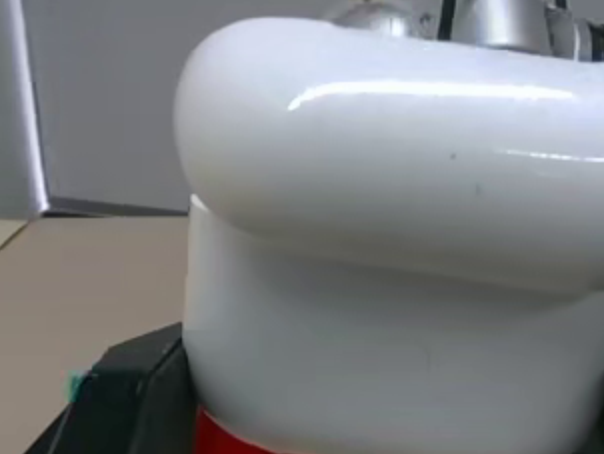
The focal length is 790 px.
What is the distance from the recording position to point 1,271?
56.9 centimetres

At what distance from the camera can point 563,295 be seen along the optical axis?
80 millimetres

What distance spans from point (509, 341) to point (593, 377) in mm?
11

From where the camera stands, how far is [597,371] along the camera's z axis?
3.33 inches

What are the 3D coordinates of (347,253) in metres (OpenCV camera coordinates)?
(0.004, 0.003, 0.076)

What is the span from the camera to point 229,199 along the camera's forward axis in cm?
7.5

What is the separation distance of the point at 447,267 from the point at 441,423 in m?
0.02

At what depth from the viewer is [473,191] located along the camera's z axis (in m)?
0.07

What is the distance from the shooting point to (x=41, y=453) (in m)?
0.07

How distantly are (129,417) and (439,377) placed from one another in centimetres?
3.4

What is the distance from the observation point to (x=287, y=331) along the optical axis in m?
0.09

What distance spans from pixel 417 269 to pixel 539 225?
0.01 metres

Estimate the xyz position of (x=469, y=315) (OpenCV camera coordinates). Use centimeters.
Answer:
(1.8, 1.0, 8.3)

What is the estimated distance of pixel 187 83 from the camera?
78 millimetres

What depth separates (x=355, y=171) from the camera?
0.07m

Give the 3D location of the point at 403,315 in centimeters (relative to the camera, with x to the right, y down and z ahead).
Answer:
(1.1, 1.0, 8.4)

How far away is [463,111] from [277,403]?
0.04 meters
